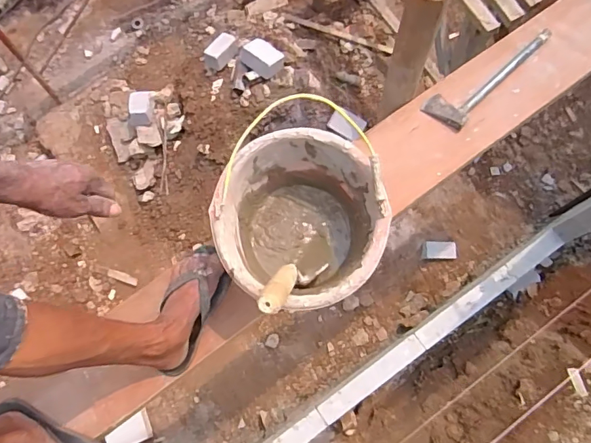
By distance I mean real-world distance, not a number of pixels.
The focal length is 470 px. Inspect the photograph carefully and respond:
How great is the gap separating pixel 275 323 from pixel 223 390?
0.442 metres

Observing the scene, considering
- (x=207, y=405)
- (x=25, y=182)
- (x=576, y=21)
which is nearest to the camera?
(x=25, y=182)

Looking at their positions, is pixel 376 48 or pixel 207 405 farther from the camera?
pixel 376 48

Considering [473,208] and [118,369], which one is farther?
[473,208]

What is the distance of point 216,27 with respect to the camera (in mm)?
2739

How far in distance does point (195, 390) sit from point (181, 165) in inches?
46.71

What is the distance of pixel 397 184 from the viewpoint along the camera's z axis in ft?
3.065

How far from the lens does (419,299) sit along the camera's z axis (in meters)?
2.448

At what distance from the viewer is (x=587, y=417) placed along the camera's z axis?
75.29 inches

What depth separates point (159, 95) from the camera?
2.569 metres

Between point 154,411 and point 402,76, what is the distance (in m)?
2.171

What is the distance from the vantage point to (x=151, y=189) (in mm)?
2562

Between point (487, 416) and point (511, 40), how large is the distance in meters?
1.655

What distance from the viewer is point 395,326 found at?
7.984 ft

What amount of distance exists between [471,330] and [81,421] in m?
2.088

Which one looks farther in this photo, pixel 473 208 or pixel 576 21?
pixel 473 208

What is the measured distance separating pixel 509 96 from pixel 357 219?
1.492 ft

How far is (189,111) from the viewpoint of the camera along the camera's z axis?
2.457 metres

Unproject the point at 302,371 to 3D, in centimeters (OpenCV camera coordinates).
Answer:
(3.4, 77.3, 241.7)

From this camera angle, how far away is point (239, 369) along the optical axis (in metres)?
2.450

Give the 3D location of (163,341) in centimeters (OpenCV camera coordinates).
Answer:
(-21.3, 19.4, 75.6)

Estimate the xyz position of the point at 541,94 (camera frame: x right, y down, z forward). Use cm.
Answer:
(51.8, -26.8, 98.7)

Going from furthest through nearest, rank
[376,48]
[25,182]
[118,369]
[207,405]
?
[376,48] → [207,405] → [118,369] → [25,182]
